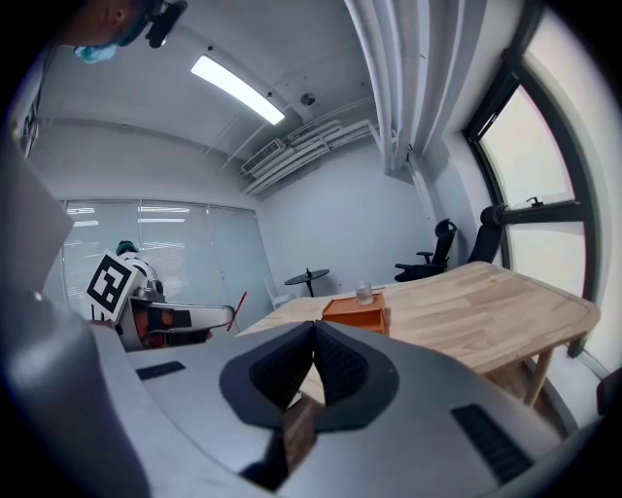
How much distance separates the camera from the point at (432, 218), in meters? 1.51 meters.
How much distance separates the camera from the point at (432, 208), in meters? 1.49 meters.
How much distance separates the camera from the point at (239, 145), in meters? 2.24 meters.
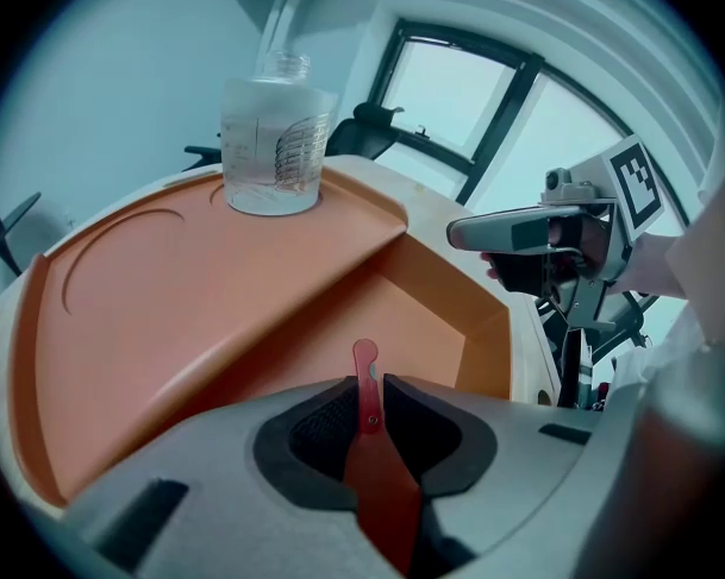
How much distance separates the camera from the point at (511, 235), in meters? 0.11 meters.
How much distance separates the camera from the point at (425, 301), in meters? 0.17 meters.
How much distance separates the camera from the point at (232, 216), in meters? 0.09 meters.
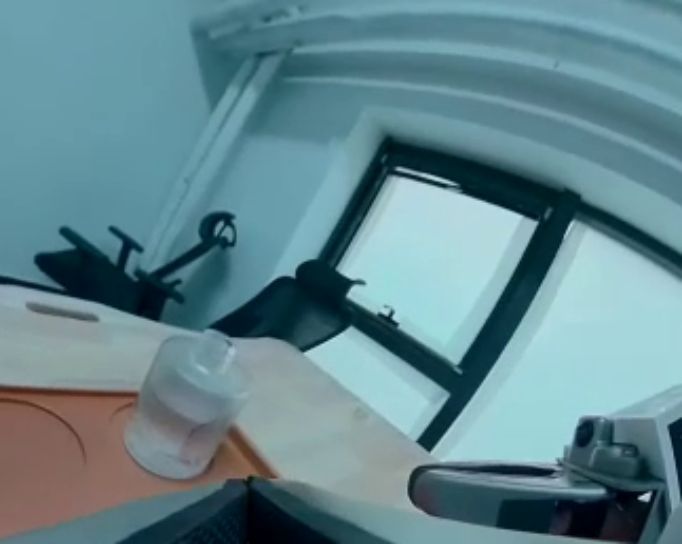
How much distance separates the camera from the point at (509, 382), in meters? 1.24 meters.
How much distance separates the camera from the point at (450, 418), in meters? 1.20 meters.
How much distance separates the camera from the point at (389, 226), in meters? 1.67 meters.
